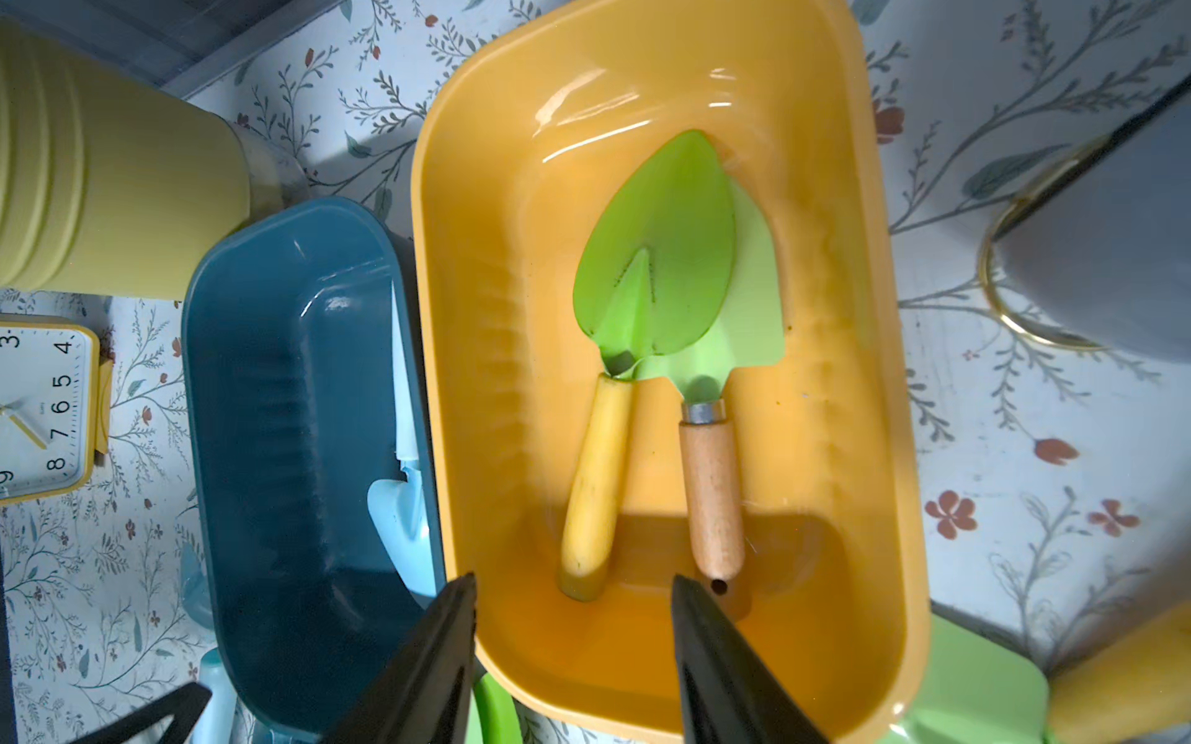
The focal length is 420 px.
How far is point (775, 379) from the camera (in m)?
0.186
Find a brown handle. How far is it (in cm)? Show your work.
Pixel: (709, 440)
Endpoints: (704, 411), (722, 581)
Span in the image = √((722 - 704)² + (581 - 411)²) = 171 px
True span ≈ 6.7 cm
Distance = focal length × true span / span in the image = 420 × 6.7 / 171 = 16.5 cm
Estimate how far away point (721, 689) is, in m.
0.072
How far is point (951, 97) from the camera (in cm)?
16.4
